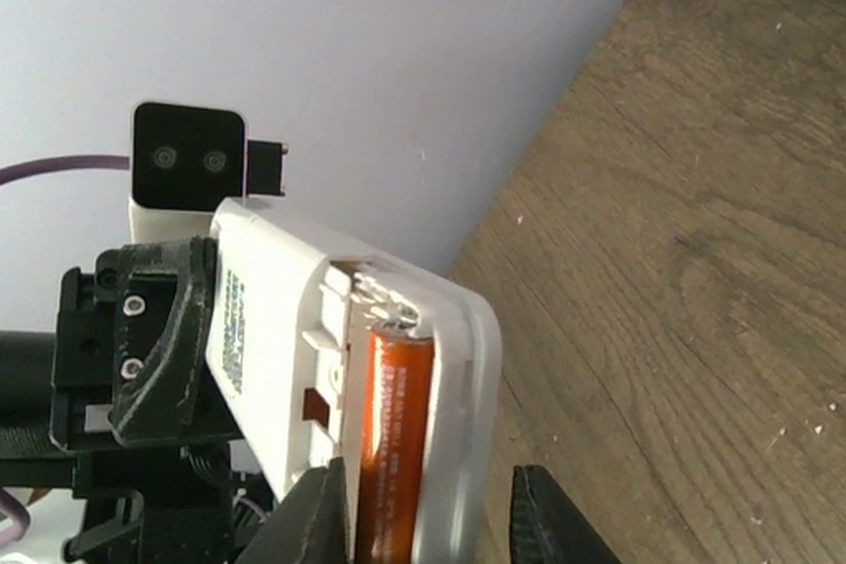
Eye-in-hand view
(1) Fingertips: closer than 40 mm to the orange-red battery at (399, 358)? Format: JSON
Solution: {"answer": true}
